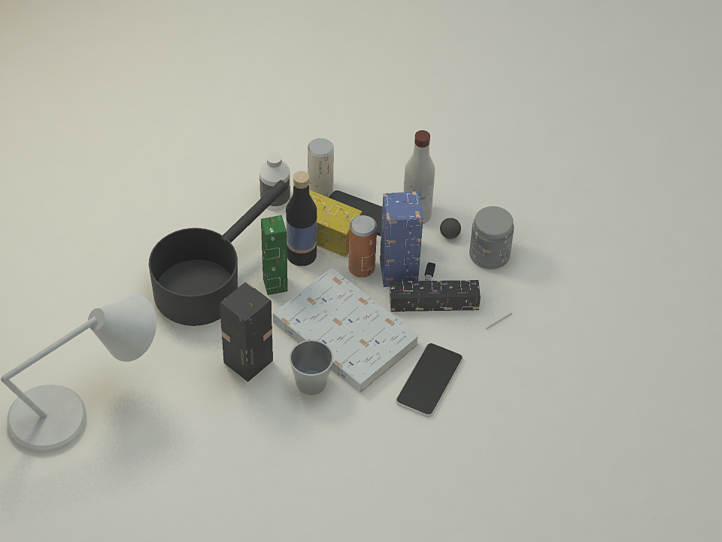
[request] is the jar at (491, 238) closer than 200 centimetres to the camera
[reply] Nope.
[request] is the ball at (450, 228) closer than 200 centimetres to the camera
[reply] Nope.
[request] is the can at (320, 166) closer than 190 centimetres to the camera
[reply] Nope.
